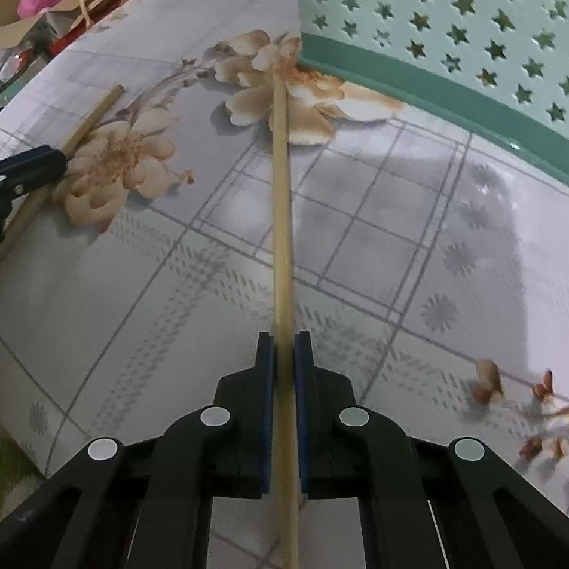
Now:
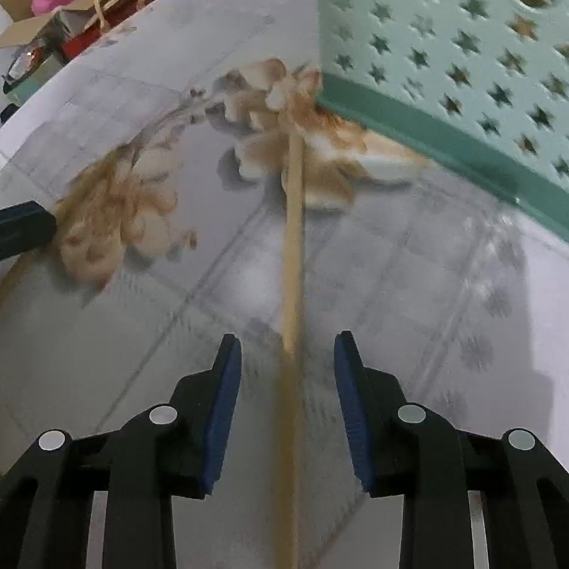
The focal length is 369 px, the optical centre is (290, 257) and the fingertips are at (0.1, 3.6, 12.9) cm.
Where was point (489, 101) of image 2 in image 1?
[449, 41]
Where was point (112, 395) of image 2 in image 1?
[116, 320]
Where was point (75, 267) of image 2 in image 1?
[79, 215]
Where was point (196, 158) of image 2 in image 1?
[190, 113]
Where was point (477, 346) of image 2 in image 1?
[460, 255]
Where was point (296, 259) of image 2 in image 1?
[284, 186]
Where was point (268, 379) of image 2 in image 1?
[263, 289]
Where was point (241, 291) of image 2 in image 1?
[236, 215]
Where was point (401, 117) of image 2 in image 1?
[374, 65]
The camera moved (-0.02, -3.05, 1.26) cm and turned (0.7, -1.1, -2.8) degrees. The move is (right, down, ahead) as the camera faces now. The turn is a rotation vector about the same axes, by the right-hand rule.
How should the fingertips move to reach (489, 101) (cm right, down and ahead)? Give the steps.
Same point in image 1: (449, 41)
Lens distortion: too large to triangulate
Depth by eye ≈ 12.4 cm
Right of the camera ≈ 8.1 cm
Down from the camera ≈ -6.3 cm
From the fingertips = (right, down, depth) - fingertips = (8.1, -6.3, 12.4) - (0.1, 3.6, 12.9) = (8.0, -9.9, -0.5) cm
Between the fingers? no
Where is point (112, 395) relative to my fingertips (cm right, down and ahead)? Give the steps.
Same point in image 1: (116, 320)
Lens distortion: too large to triangulate
Depth by eye ≈ 12.9 cm
Right of the camera ≈ -7.2 cm
Down from the camera ≈ 5.6 cm
From the fingertips = (right, down, depth) - fingertips = (-7.2, 5.6, 12.9) - (0.1, 3.6, 12.9) = (-7.3, 2.0, 0.0) cm
Between the fingers? no
